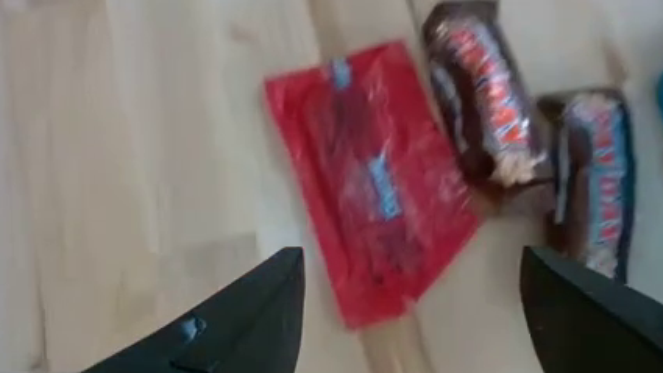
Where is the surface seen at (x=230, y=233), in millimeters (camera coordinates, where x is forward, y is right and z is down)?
(212, -40, 19)

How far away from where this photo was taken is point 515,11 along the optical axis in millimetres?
224

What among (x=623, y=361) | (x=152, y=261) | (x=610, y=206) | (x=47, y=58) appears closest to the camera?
(x=623, y=361)

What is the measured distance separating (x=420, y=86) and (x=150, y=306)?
0.461 feet

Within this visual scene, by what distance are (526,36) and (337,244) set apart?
0.411 ft

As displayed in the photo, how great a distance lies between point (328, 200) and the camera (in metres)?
0.206

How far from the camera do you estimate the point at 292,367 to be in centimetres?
9.5

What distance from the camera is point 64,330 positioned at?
208 mm

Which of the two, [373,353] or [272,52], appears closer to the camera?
[373,353]

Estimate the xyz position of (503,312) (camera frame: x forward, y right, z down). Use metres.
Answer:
(0.199, 0.069, 0.051)

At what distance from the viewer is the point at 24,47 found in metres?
0.233

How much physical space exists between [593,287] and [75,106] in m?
0.216

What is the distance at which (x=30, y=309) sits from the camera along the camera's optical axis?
0.689 ft

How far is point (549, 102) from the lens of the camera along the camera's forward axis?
0.674 ft

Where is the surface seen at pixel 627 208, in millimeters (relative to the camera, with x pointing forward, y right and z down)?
(189, 116, 9)

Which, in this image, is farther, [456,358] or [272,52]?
[272,52]

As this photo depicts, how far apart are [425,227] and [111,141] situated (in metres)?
0.135

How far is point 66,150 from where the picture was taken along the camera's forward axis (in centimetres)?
22.2

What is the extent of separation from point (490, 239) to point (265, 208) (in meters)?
0.093

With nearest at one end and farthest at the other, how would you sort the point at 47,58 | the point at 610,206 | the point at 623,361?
the point at 623,361 < the point at 610,206 < the point at 47,58

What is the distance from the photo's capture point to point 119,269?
0.693ft

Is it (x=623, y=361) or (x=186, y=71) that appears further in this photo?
(x=186, y=71)

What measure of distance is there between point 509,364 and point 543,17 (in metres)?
0.152
